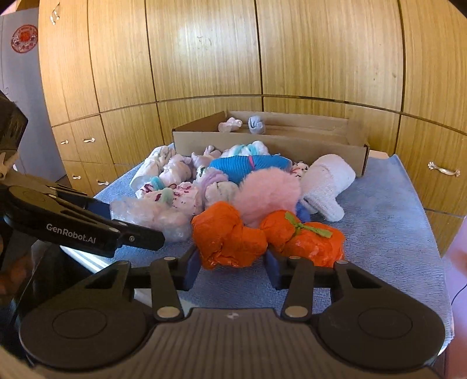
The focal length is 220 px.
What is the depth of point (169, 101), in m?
0.57
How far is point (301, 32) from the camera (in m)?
0.34
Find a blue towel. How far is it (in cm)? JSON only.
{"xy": [237, 166], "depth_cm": 23.9}
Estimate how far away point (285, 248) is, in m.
0.12
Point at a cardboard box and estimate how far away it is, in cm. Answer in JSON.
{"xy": [287, 131], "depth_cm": 45.7}
